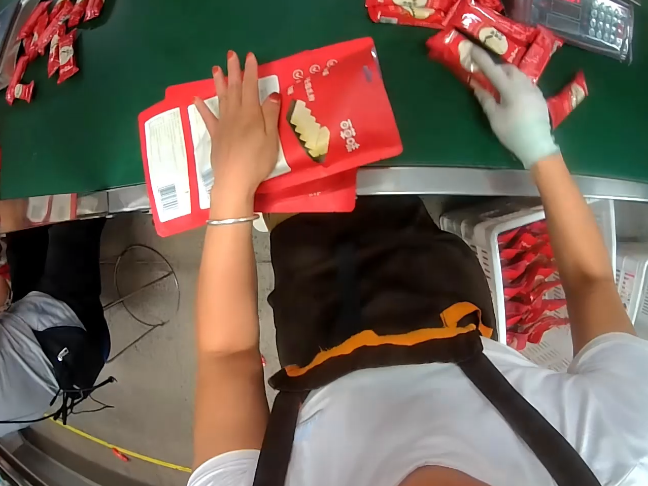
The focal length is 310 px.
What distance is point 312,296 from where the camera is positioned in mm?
494

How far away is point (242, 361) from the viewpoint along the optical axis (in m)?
0.325

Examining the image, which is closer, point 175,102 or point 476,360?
point 476,360

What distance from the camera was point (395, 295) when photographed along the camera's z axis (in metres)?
0.463

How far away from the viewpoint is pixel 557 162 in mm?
300

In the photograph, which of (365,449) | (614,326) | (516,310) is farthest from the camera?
(516,310)

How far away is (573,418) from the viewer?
0.470ft

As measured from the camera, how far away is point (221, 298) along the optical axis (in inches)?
13.26

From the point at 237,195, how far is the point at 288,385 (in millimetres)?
208

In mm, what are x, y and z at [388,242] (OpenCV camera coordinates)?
(104, -1, 495)

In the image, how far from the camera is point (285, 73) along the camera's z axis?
14.71 inches

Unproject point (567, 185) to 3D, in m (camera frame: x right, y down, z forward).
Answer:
(0.301, -0.071, 0.294)

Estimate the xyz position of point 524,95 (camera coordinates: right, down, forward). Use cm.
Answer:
(24.2, -18.0, 28.9)

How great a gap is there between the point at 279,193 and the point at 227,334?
19.4 cm

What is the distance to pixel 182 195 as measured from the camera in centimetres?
41.4

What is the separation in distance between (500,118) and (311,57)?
0.260 m

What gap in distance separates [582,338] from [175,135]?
59.7 centimetres

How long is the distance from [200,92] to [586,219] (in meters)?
0.560

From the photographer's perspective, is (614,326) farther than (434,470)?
Yes

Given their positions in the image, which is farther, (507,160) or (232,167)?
(507,160)

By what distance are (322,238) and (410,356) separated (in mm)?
286

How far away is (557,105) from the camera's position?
347 mm

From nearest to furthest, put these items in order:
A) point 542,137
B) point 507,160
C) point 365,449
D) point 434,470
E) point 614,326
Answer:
point 434,470
point 365,449
point 614,326
point 542,137
point 507,160
